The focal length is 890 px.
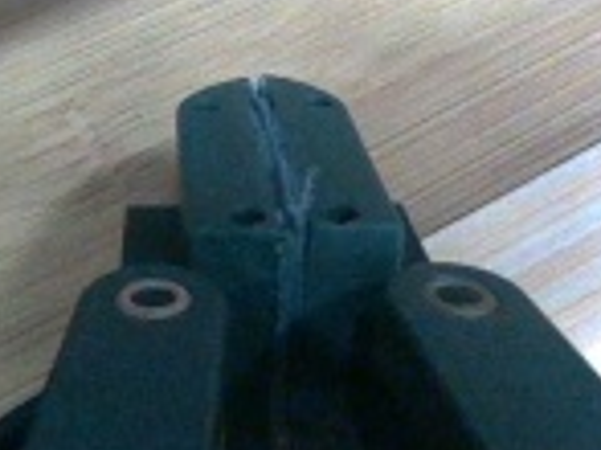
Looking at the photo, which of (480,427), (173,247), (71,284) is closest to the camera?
(480,427)

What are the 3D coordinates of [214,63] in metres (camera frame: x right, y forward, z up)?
(-0.013, 0.127, 0.023)

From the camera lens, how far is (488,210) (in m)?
0.120

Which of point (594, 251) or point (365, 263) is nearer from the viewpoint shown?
point (365, 263)

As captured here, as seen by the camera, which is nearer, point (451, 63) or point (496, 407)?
point (496, 407)

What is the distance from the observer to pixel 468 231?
0.119 metres

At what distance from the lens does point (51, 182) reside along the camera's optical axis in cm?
11.7

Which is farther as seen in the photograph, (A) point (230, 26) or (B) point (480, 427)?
(A) point (230, 26)

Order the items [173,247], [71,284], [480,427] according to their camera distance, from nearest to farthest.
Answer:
[480,427] → [173,247] → [71,284]

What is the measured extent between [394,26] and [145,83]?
1.48 inches

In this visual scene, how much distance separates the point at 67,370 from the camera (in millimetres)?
63

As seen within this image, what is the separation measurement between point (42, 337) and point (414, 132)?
0.056 meters

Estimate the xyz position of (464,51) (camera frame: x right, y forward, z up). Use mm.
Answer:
(23, 130, 25)

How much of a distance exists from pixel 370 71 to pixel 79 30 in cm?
4.3

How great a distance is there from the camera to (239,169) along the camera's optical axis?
84 mm

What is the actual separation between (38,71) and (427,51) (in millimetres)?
56

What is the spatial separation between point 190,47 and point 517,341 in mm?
75

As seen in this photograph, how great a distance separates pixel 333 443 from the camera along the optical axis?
3.34 inches

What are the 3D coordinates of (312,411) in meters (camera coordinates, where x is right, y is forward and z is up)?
(0.001, 0.084, -0.017)

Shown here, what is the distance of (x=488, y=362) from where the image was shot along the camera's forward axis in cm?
6.8

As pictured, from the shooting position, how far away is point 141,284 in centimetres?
7.3

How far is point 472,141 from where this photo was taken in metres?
0.124
